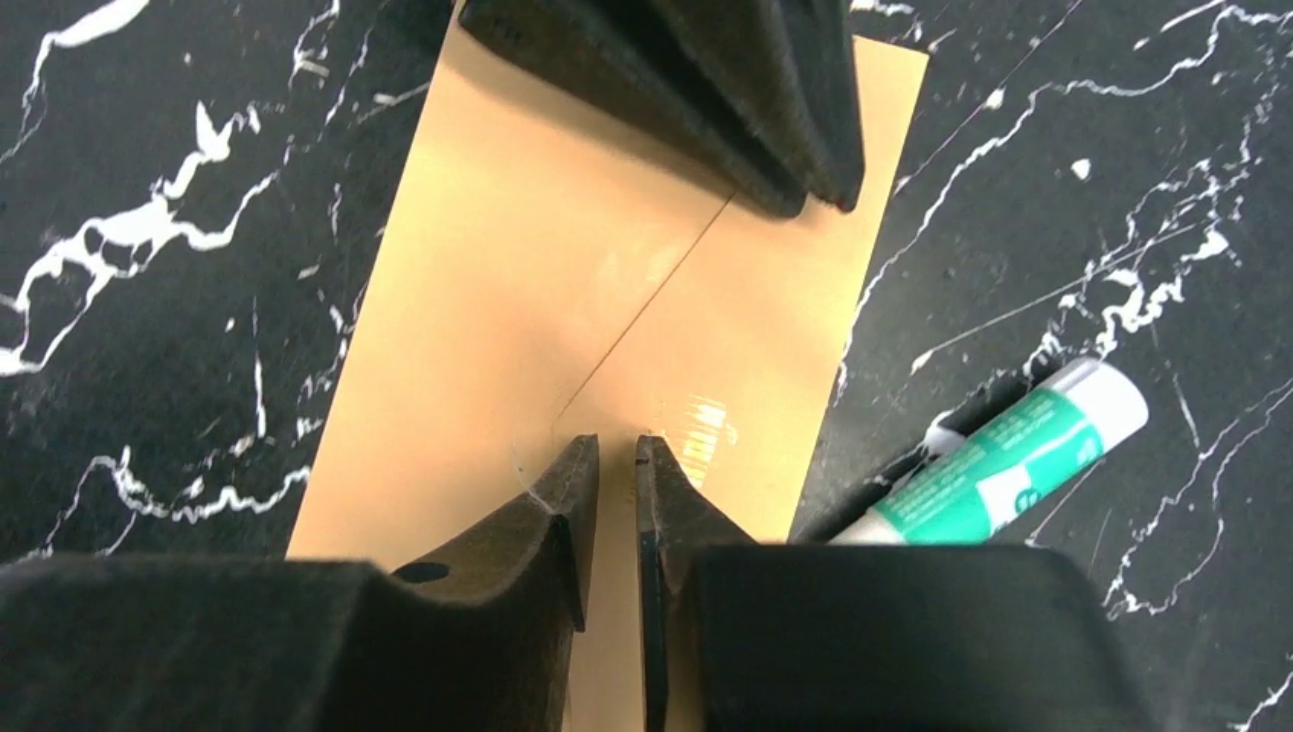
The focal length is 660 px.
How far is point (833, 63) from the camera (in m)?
0.123
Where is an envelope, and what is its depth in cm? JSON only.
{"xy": [595, 301], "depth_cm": 15.3}
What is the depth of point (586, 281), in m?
0.153
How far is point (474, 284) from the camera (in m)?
0.152
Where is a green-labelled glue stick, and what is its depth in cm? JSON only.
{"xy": [1084, 410], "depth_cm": 13.9}
